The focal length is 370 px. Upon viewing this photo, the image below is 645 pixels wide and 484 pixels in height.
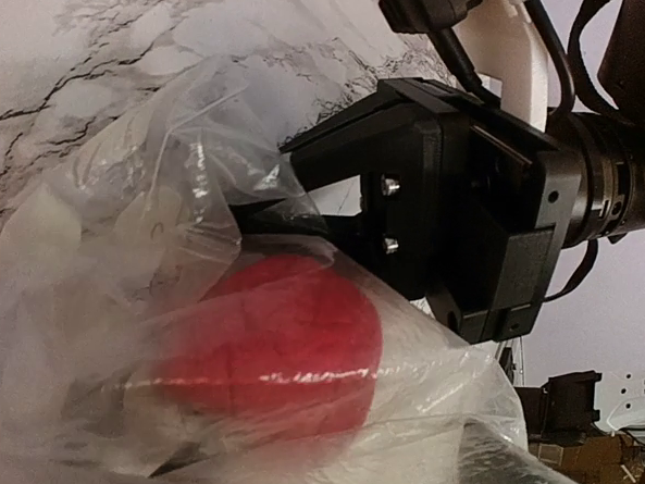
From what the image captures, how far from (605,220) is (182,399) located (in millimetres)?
149

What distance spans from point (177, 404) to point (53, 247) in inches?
2.42

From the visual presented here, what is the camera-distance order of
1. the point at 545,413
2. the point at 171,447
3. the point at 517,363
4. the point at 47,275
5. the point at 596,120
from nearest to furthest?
the point at 171,447, the point at 47,275, the point at 596,120, the point at 545,413, the point at 517,363

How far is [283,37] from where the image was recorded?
0.17 m

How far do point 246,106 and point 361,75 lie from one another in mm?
113

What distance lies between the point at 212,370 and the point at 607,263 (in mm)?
605

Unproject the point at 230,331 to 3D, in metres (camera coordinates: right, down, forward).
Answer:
(-0.020, 0.019, 0.077)

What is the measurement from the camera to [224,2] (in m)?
0.14

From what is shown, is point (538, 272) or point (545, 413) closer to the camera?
point (538, 272)

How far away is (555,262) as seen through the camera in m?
0.09

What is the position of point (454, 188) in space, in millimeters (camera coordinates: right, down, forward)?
(38, -16, 101)

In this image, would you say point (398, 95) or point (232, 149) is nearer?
point (398, 95)

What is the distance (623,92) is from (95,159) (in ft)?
0.60

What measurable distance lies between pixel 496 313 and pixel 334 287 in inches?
1.96

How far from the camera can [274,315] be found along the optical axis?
80mm

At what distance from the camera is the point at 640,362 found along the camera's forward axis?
447 mm

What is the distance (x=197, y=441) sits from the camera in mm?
65

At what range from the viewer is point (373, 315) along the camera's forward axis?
82mm

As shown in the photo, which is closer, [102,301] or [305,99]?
[102,301]

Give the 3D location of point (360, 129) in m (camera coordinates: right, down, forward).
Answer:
(0.011, -0.033, 0.105)

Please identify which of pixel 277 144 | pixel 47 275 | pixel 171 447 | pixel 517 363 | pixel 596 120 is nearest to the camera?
pixel 171 447

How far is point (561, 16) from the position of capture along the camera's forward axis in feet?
1.19

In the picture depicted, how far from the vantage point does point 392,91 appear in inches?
4.79
